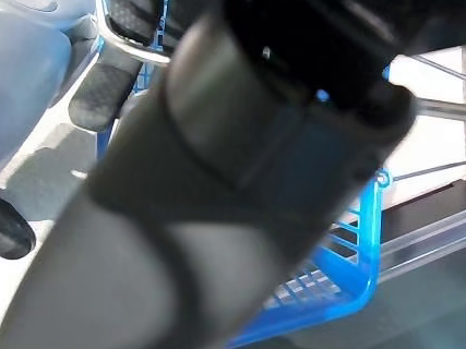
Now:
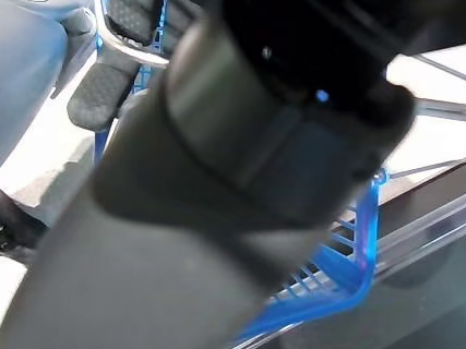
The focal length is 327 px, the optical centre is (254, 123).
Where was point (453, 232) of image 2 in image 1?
[418, 259]
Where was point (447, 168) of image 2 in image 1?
[421, 193]
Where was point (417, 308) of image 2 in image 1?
[375, 327]
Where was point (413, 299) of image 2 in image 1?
[372, 318]
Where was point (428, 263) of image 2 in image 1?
[391, 285]
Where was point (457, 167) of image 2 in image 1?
[431, 194]
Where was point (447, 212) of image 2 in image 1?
[415, 238]
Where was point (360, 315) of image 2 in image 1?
[321, 329]
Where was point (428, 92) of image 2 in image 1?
hidden
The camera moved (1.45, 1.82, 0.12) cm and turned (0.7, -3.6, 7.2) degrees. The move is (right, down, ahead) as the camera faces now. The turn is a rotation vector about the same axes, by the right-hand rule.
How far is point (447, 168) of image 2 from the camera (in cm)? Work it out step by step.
Match in image 1: (421, 193)
Lens distortion: small
Without the rotation = (421, 193) rotated by (-0.7, 3.6, -7.2) degrees = (456, 176)
Shift in x = 456 - 447 = 9 px, too small to triangulate
Estimated depth: about 60.4 cm
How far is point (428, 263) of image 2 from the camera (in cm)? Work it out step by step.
Match in image 1: (391, 285)
Lens distortion: small
Without the rotation = (391, 285) rotated by (-0.7, 3.6, -7.2) degrees = (437, 275)
Shift in y = 275 - 263 = 12 px
Pixels from centre = 275 - 123 = 152 px
Depth = (focal length * move down - pixels from centre * move ahead) / shift = (327 * 1.82 - 152 * 0.12) / 12 = (595.14 - 18.24) / 12 = 576.9 / 12 = 48.1 cm
